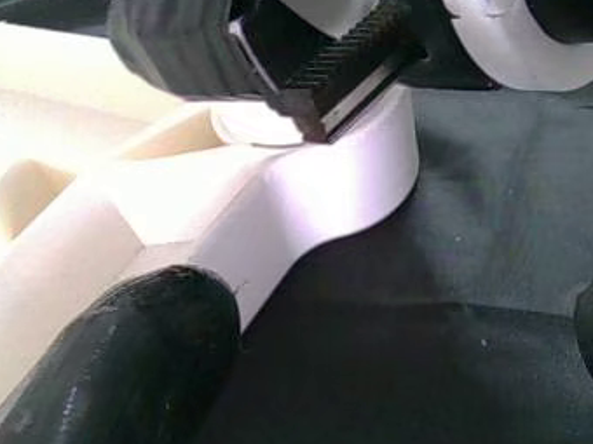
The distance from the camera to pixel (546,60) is 109 mm.
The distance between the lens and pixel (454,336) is 133 mm.
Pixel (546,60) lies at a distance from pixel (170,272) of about 66 mm.
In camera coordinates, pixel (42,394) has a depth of 66 mm.
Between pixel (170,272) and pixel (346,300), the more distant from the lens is pixel (346,300).
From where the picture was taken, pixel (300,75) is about 117 mm away.
